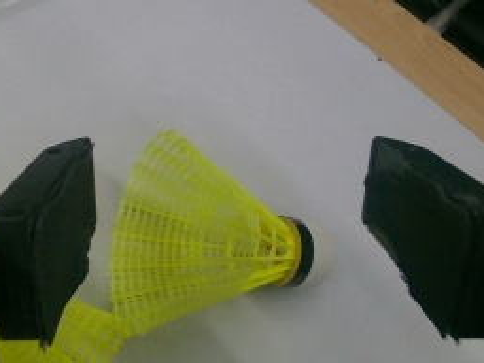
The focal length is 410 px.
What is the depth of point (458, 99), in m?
0.278
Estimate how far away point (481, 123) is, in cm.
27.0
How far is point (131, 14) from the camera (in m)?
0.223
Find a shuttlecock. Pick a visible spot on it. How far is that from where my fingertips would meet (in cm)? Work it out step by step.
Where the fingertips would meet: at (226, 160), depth ≈ 11.2 cm
Shuttlecock: at (205, 246), depth ≈ 14.2 cm
Ahead = object depth - fingertip depth = 14.2 - 11.2 = 3.0 cm
Right of the fingertips ≈ -0.5 cm
Down from the fingertips ≈ 3.2 cm
Total distance = √(ahead² + right² + down²) = √(3.0² + (-0.5)² + 3.2²) = 4.4 cm
